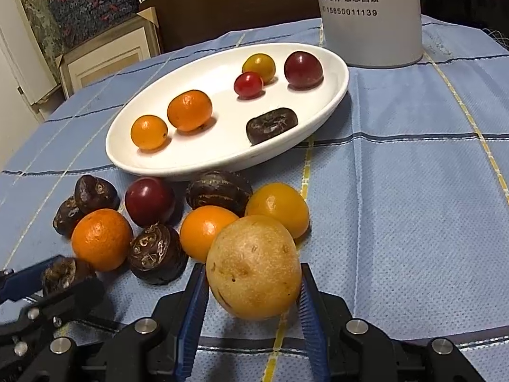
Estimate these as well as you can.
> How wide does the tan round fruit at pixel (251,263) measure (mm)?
About 36 mm, judging by the image.
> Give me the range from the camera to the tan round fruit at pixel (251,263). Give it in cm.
Its depth is about 10.1 cm.
